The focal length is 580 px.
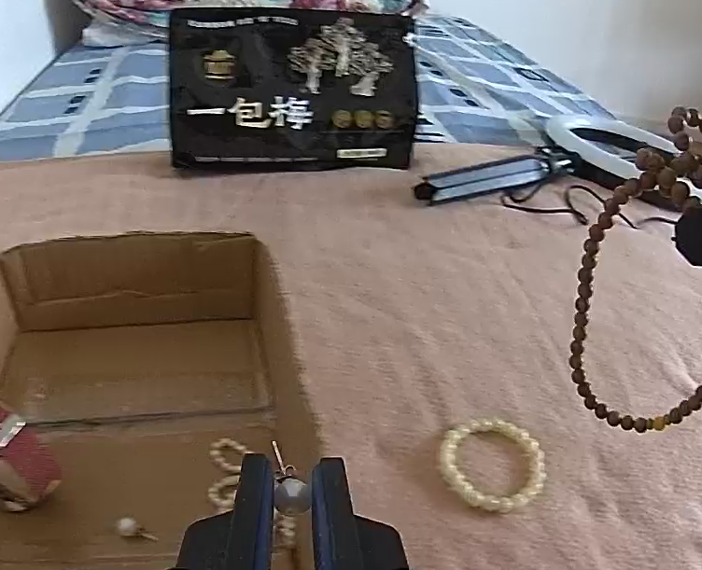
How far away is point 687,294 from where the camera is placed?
1.454 feet

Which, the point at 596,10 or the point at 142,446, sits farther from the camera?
the point at 596,10

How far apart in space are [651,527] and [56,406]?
326 millimetres

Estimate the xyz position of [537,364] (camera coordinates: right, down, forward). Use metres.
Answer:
(0.119, 0.049, 0.351)

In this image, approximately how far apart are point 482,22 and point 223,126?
139.0 centimetres

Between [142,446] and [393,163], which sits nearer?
[142,446]

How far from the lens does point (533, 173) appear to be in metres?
0.56

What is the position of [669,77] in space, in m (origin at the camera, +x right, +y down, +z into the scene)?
(1.191, -0.776, 1.799)

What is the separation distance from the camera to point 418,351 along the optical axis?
35.1 cm

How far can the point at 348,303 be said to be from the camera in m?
0.38

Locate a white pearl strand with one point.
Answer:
[230, 463]

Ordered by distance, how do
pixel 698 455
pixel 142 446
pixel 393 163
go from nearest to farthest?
pixel 142 446, pixel 698 455, pixel 393 163

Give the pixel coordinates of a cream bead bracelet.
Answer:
[492,465]

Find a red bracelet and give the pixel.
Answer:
(4, 453)

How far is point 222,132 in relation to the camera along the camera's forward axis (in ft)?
1.62

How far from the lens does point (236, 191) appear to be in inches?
19.44

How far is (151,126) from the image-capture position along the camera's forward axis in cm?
62.7

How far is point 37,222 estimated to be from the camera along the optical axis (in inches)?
16.94

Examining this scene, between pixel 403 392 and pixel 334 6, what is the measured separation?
978 millimetres

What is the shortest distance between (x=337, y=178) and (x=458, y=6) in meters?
1.31

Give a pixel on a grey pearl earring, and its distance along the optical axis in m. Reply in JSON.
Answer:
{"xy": [291, 495], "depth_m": 0.113}
